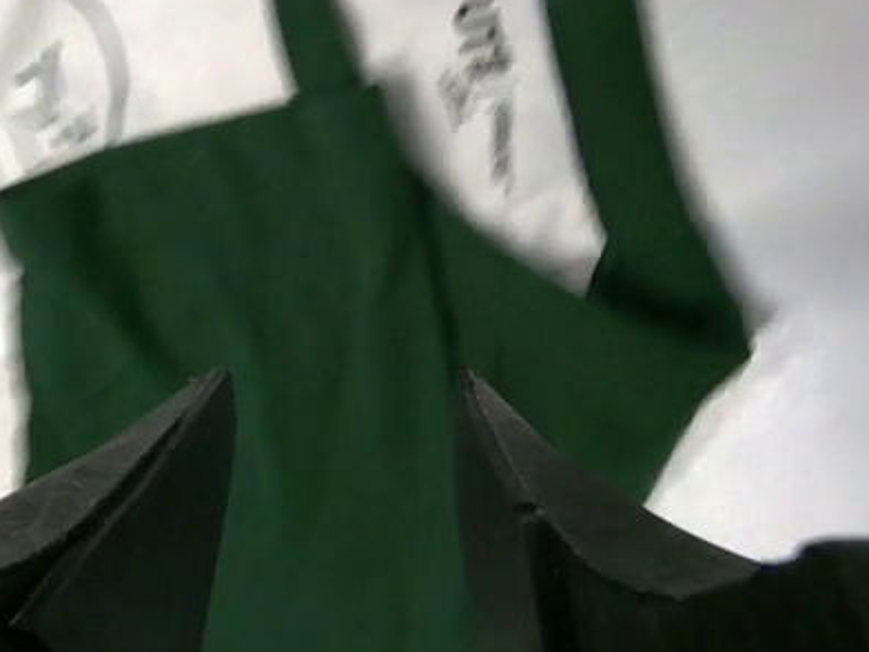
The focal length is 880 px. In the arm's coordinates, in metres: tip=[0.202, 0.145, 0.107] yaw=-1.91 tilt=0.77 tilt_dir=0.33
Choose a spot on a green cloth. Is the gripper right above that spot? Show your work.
Green cloth: at (311, 362)
Going straight down, the gripper lands at: (542, 269)
Error right in the picture ≈ -0.074 m
Error up in the picture ≈ -0.041 m
Picture right, in the arm's axes = (cos(yaw), sin(yaw)) = (cos(-1.91), sin(-1.91)) = (-0.333, -0.943)
Picture up, in the arm's axes = (-sin(yaw), cos(yaw)) = (0.943, -0.333)
Move = error right * picture right + error up * picture up = -0.074 * (-0.333, -0.943) + (-0.041) * (0.943, -0.333) = (-0.014, 0.083) m
Target = tip + move = (0.202, 0.145) + (-0.014, 0.083) = (0.188, 0.228) m
Length of the move = sqrt((-0.014)^2 + 0.083^2) = 0.084 m
Lined up (within 0.02 m)? 0.084 >= 0.02, so no
